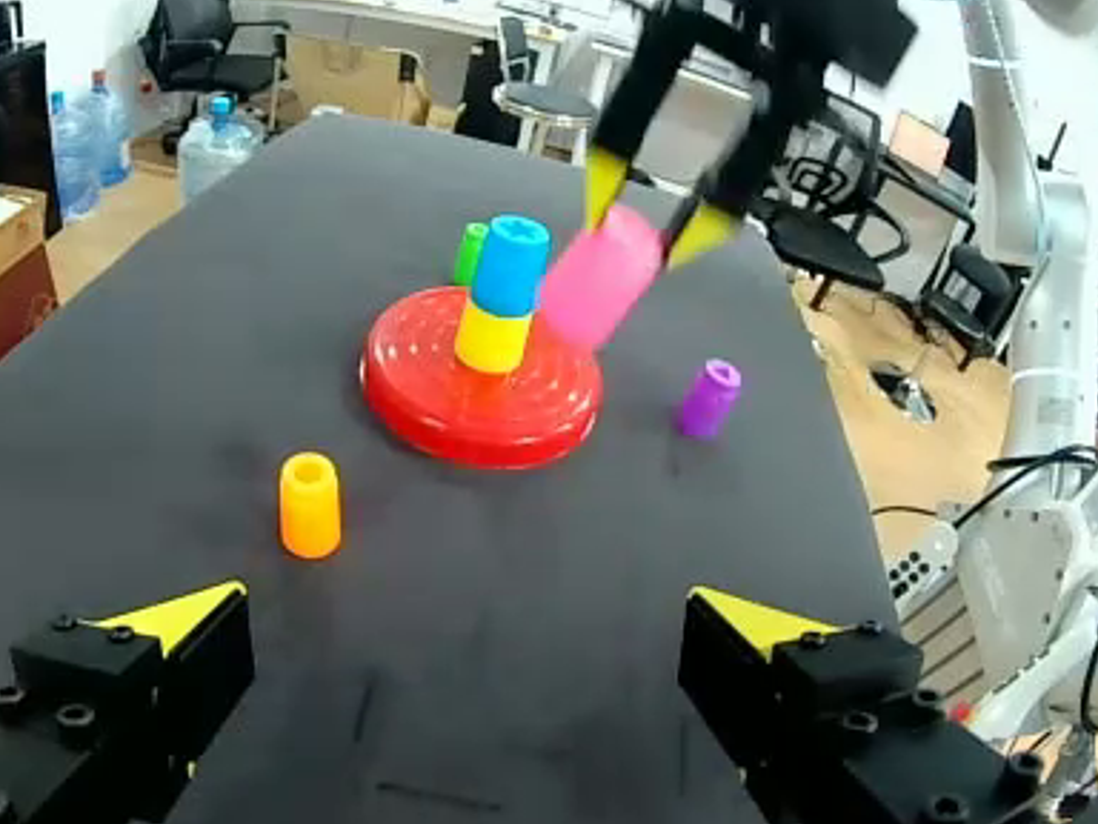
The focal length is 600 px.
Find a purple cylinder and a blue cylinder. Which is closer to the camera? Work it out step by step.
Purple cylinder: at (710, 401), depth ≈ 42.7 cm
Blue cylinder: at (513, 264), depth ≈ 37.1 cm
Comparison: 37.1 < 42.7
Closer: blue cylinder
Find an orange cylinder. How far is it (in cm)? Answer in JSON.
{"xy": [310, 479], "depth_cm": 28.9}
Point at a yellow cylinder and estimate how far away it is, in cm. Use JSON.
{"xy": [493, 344], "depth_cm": 40.4}
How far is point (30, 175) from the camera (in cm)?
179.2
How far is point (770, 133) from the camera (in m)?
0.20
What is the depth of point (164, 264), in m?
0.48
